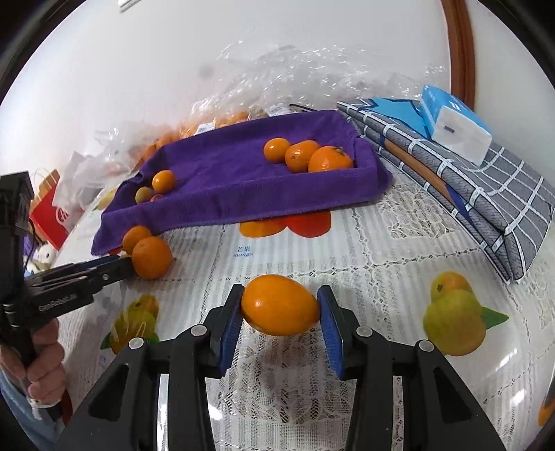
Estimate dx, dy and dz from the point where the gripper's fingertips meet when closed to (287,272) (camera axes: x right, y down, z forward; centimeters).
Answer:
(0.3, -1.0, 2.4)

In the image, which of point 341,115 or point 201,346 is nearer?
point 201,346

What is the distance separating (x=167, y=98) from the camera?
40.4 cm

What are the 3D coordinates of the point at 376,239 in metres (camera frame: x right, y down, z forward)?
(0.074, 0.003, 0.156)

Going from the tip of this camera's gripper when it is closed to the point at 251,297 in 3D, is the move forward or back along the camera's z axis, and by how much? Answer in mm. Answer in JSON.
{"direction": "back", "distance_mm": 28}

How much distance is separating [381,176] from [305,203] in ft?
0.26

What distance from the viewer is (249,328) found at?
127mm

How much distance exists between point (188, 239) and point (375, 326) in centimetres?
17.9

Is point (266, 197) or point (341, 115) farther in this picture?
point (341, 115)

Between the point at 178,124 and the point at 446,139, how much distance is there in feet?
1.84

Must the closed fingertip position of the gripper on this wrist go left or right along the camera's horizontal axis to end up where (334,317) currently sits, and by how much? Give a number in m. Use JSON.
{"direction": "right", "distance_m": 0.022}

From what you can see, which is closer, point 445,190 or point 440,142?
point 445,190

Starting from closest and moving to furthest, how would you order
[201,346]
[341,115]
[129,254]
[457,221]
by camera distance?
[201,346] → [457,221] → [129,254] → [341,115]

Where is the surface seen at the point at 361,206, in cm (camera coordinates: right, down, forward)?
(7.2, -2.7, 18.4)

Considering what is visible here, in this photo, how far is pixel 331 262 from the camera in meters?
0.15

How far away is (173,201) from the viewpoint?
0.19 metres

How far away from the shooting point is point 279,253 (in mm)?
167

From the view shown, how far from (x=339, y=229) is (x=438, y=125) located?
0.649 feet

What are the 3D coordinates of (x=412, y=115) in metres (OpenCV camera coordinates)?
(0.211, -0.196, 0.256)

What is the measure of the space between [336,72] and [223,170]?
32.5 cm

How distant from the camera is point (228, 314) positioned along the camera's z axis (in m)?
0.09

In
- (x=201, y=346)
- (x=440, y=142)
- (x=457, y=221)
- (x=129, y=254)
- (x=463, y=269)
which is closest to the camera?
(x=201, y=346)

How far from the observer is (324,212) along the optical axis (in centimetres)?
18.7

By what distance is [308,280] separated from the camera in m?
0.14

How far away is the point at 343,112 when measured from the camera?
0.28m

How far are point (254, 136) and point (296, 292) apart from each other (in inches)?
11.67

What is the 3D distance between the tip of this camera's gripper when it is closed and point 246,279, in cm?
3.7
